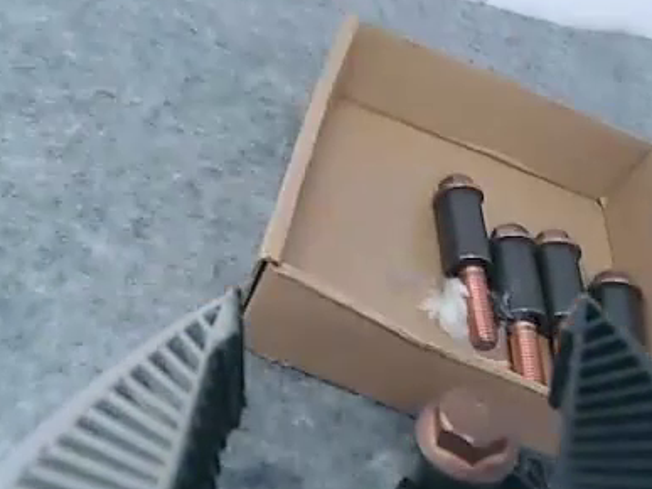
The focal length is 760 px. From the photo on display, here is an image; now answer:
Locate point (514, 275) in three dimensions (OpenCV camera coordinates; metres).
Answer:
(0.072, 0.012, 0.291)

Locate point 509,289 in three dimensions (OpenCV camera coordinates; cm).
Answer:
(6.9, 1.7, 28.8)

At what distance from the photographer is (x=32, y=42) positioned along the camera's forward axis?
0.337 m

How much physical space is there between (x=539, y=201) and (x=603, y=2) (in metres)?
0.231

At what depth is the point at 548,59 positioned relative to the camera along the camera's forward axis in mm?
463

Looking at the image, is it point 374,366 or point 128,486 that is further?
point 374,366

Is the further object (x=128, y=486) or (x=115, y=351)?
(x=115, y=351)

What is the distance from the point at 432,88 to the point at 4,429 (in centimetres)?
23.1

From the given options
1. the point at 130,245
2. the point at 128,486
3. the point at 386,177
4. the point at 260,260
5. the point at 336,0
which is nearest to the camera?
the point at 128,486

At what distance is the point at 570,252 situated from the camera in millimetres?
303

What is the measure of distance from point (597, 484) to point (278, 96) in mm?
288

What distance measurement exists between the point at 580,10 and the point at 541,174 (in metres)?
0.207

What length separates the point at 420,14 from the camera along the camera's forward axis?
46.1cm

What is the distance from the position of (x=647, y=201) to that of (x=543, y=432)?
0.139 m

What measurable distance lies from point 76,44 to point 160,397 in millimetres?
288

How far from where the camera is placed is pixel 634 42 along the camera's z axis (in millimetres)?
514

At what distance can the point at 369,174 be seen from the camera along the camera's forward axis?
32.9cm

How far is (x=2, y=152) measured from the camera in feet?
0.937

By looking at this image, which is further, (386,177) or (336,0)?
(336,0)

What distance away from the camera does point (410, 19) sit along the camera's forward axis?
45.2 cm

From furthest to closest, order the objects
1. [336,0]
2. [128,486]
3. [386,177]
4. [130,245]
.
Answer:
[336,0], [386,177], [130,245], [128,486]

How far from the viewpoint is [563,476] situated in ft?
0.317

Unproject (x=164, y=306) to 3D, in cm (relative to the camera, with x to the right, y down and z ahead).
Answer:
(-5.3, 2.0, 25.3)
